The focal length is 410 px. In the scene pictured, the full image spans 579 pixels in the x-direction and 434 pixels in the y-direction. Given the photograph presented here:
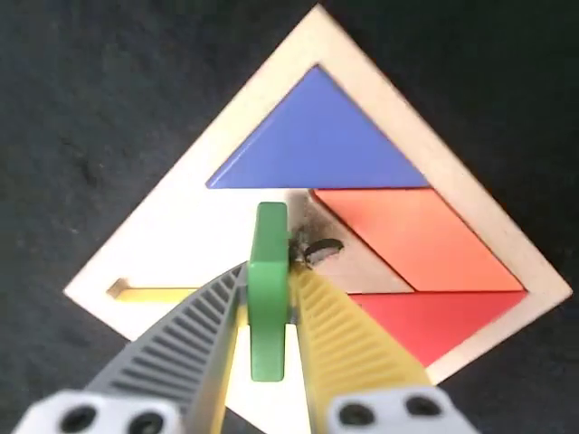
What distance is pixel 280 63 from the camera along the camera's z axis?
112mm

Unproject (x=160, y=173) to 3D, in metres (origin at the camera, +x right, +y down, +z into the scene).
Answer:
(-0.037, -0.012, 0.126)

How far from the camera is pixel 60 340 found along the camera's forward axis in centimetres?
15.2

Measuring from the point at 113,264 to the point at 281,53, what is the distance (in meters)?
0.086

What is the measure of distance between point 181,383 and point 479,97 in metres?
0.105

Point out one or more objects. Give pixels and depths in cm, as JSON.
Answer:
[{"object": "red triangle", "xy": [434, 316], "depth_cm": 14.1}, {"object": "orange parallelogram", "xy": [407, 240], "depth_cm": 13.1}, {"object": "tray", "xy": [163, 262], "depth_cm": 13.7}, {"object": "blue triangle", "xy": [317, 140], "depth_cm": 11.9}]

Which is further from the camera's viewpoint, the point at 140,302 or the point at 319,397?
the point at 140,302

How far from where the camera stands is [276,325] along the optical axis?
11.1 cm

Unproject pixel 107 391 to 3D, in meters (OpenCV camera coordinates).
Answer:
(-0.032, 0.034, 0.077)

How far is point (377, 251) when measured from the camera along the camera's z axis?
13.3 cm

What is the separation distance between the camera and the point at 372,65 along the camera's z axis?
111 mm

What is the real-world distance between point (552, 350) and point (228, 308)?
0.406 feet

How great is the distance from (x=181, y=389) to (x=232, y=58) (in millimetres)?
83

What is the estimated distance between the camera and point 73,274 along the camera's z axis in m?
0.141

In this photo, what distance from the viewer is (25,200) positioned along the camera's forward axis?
0.131m

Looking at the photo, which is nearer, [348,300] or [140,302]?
[348,300]

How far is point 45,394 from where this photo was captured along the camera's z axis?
0.163 meters

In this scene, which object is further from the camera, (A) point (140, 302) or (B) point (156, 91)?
(A) point (140, 302)
